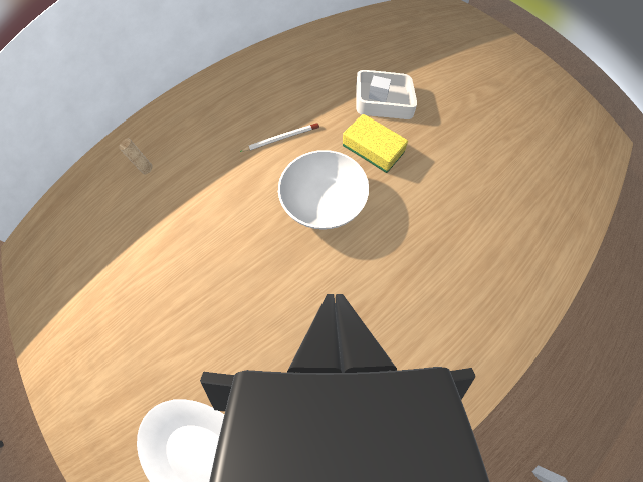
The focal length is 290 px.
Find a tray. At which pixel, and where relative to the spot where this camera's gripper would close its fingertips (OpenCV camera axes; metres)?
(396, 94), offset (0.140, -0.324, 0.332)

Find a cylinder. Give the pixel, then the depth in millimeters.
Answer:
(135, 156), 412 millimeters

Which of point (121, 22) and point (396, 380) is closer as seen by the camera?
point (396, 380)

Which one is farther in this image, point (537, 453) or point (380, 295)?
point (537, 453)

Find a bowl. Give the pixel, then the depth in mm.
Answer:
[323, 189], 430 mm

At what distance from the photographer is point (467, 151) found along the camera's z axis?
0.458 metres

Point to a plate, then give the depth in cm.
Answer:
(179, 441), 30.4 cm

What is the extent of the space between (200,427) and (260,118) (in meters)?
0.518

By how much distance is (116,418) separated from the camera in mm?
313

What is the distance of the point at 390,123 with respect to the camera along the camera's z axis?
1.575 feet

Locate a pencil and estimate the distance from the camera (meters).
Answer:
(281, 137), 0.465 meters

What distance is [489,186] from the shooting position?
43.2 centimetres

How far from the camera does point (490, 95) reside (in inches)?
20.24

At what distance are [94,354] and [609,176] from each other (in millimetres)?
1154

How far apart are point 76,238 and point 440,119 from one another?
74.8cm

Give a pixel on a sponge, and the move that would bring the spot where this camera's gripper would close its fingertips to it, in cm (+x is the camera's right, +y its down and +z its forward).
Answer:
[374,143], offset (7.4, -18.7, 25.2)

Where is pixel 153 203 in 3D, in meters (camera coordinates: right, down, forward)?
(-0.293, -0.066, 0.439)

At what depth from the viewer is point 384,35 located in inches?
23.32

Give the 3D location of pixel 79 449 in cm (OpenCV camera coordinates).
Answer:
(-43.3, 37.4, 28.3)

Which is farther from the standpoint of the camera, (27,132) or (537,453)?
(537,453)

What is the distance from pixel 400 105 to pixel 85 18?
25.25 inches

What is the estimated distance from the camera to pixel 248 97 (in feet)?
1.689

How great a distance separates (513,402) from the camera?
965 millimetres
